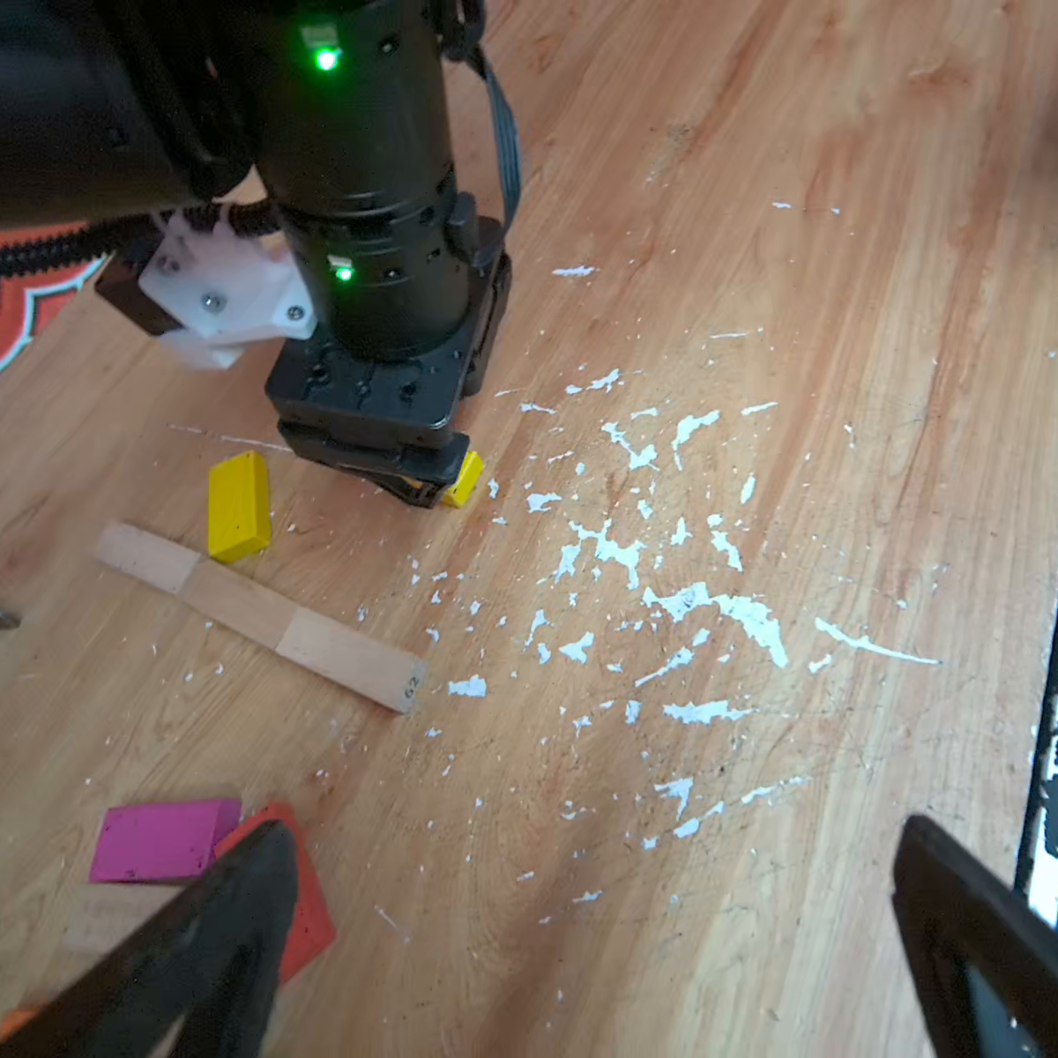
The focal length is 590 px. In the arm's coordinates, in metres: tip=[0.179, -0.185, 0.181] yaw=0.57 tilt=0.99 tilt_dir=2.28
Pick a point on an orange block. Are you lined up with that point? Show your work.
Orange block: pixel (310, 938)
Where the gripper would land if lowered straight down: (677, 854)
Gap right in the image ≈ -0.149 m
Gap up in the image ≈ -0.027 m
Image right, in the arm's axes = (cos(yaw), sin(yaw)) = (cos(0.57), sin(0.57)) = (0.842, 0.540)
Image up, in the arm's axes = (-sin(yaw), cos(yaw)) = (-0.540, 0.842)
Move = gap right × image right + gap up × image up = -0.149 × (0.842, 0.540) + (-0.027) × (-0.540, 0.842) = (-0.111, -0.103) m
Goal = tip + move = (0.179, -0.185) + (-0.111, -0.103) = (0.068, -0.288) m
Length of the move = √((-0.111)² + (-0.103)²) = 0.151 m
Lined up (within 0.02 m)? 0.151 ≥ 0.02, so no
